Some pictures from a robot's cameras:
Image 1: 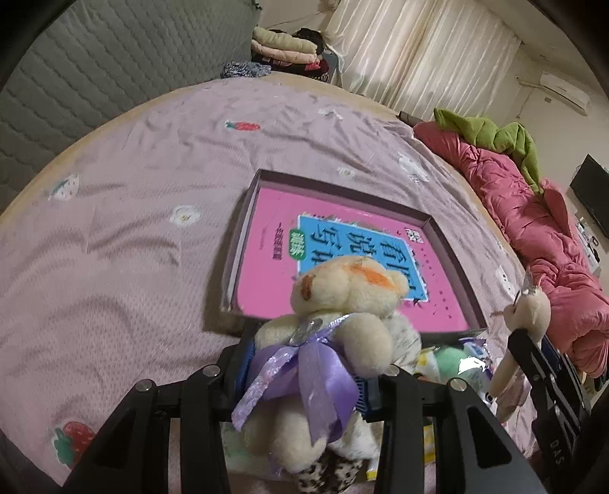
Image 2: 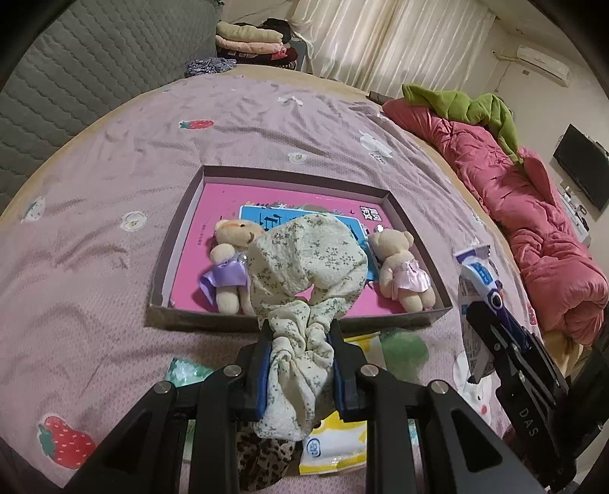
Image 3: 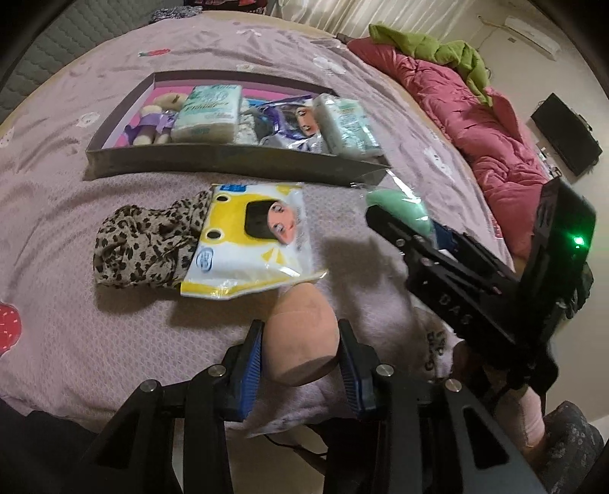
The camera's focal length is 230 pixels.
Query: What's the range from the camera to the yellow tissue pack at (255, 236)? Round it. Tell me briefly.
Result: The depth is 13 centimetres.
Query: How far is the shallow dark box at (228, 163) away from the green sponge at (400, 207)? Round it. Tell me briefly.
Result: About 14 centimetres, straight-line.
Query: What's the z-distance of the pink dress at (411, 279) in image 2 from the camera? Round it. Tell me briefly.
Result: It's about 23 centimetres away.
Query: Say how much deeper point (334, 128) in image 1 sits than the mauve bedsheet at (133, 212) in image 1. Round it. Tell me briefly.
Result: 33 centimetres.
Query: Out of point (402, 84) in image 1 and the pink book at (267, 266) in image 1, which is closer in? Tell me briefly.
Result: The pink book at (267, 266) in image 1 is nearer.
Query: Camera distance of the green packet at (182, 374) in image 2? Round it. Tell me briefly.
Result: Around 14 centimetres.
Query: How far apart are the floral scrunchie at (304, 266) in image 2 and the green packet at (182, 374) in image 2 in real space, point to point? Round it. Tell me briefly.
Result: I get 12 centimetres.
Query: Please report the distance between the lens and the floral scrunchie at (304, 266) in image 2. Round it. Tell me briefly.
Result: About 11 centimetres.
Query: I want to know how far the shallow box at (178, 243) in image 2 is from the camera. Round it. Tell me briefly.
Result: Its depth is about 22 centimetres.
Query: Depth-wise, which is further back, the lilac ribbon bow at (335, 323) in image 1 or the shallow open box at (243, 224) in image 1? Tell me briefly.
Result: I think the shallow open box.
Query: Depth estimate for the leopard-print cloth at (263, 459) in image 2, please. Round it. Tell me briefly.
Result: About 11 centimetres from the camera.
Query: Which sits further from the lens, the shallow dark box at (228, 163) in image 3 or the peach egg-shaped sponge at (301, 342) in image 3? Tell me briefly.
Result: The farther one is the shallow dark box.
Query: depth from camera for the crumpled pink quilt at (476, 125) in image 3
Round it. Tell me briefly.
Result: 53 centimetres from the camera.
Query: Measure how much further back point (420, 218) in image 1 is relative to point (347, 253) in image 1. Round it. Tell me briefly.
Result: 9 centimetres farther.
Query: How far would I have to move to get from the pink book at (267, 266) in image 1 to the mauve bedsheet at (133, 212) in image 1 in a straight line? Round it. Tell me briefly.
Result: Around 17 centimetres, point to point.
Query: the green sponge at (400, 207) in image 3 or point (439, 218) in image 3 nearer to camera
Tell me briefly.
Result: The green sponge at (400, 207) in image 3 is in front.
